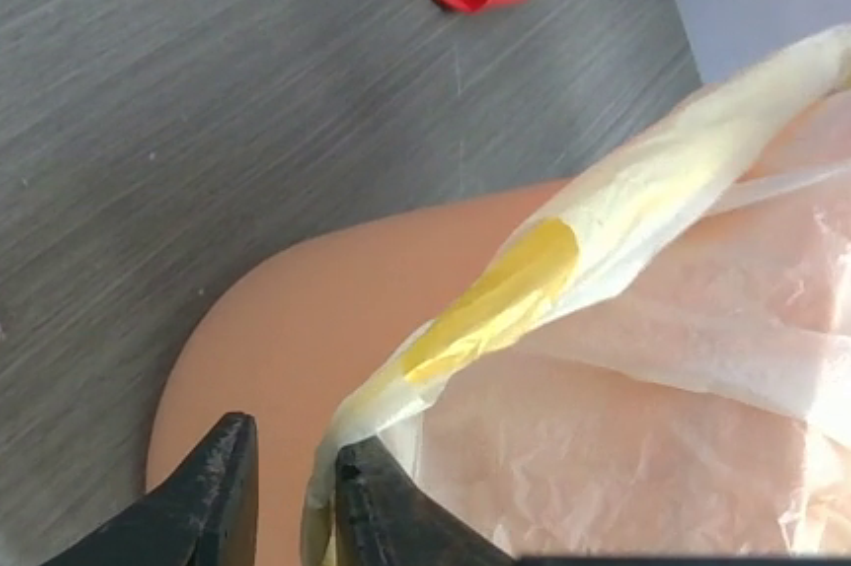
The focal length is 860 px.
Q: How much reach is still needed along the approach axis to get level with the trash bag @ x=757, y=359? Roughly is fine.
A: About 2 cm along the axis.
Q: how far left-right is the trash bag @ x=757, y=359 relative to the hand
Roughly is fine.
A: My estimate is 9 cm right.
